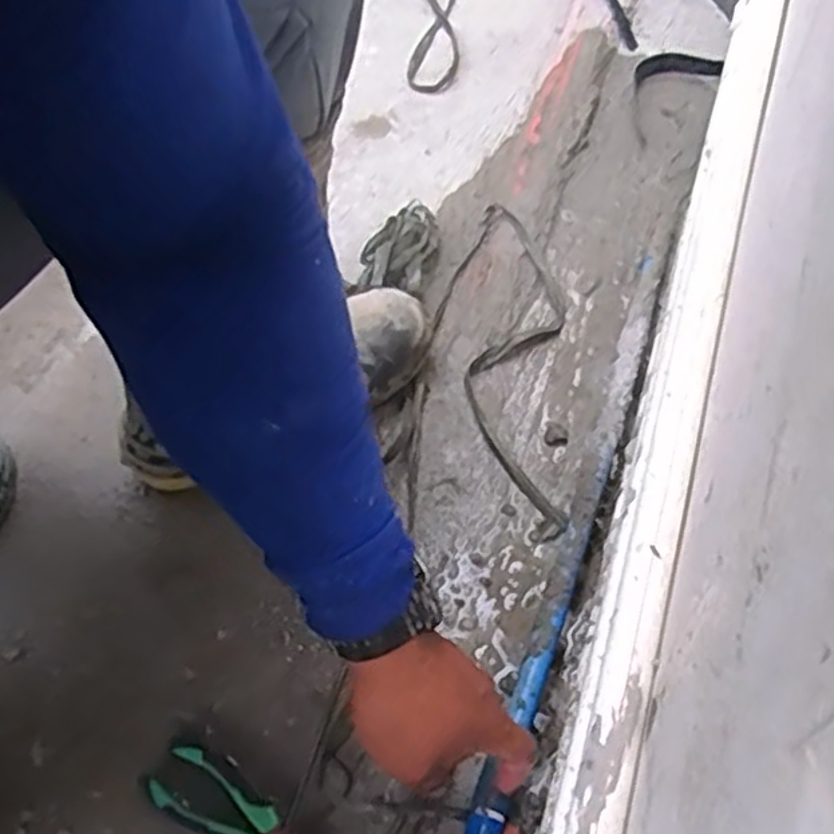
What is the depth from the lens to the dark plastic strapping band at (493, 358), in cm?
81.9
